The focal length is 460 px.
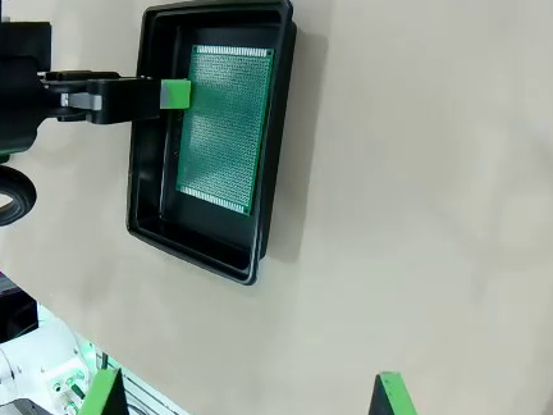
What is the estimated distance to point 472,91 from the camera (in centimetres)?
23.2

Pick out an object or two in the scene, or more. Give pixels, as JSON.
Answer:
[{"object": "tray", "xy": [146, 127]}]

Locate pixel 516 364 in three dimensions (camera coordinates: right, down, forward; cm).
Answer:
(14.2, 8.7, 23.1)

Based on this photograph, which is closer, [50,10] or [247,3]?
[247,3]

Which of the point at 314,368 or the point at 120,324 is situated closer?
the point at 314,368

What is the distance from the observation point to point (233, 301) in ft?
1.169

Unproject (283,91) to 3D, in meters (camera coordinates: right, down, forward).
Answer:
(0.005, -0.074, 0.285)

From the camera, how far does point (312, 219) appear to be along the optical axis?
0.999ft

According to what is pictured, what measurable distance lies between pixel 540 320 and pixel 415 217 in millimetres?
96

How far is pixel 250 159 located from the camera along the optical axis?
32.8 cm

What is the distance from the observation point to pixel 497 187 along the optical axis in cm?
23.1

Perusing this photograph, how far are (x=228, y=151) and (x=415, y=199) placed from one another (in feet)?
0.474

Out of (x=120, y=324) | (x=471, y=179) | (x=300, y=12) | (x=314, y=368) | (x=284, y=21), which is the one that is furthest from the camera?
(x=120, y=324)

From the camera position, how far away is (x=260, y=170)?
0.288 metres

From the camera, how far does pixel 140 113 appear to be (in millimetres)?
300

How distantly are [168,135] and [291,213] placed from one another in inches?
5.13

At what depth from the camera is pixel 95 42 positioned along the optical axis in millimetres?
426

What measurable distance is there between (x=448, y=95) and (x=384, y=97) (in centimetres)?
3.9
